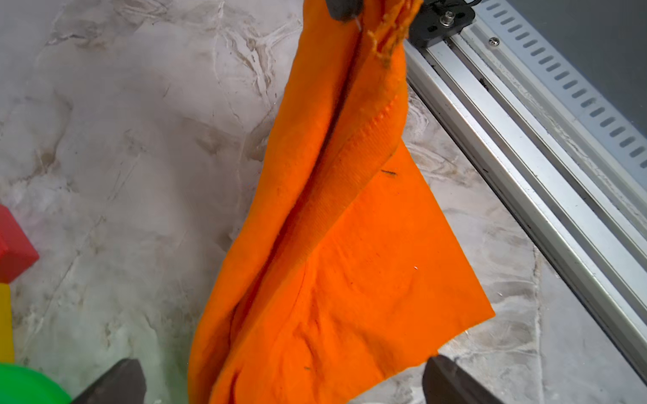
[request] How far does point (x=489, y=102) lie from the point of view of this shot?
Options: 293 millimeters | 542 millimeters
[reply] 293 millimeters
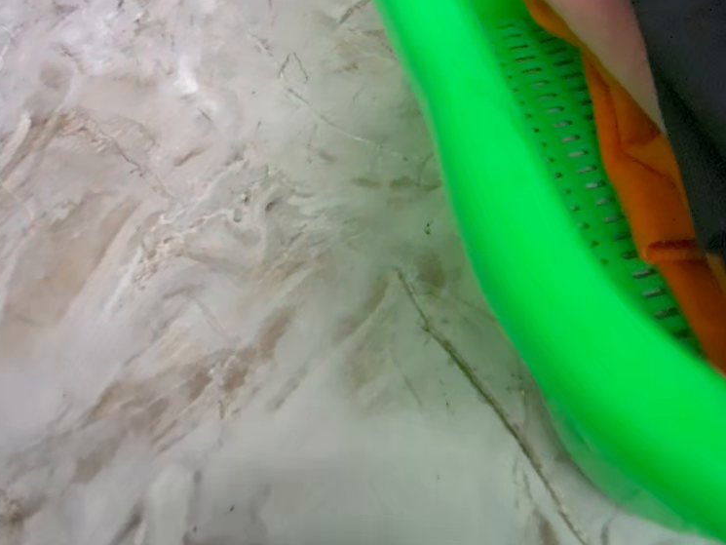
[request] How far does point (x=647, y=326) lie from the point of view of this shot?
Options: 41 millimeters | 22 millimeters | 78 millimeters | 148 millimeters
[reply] 78 millimeters
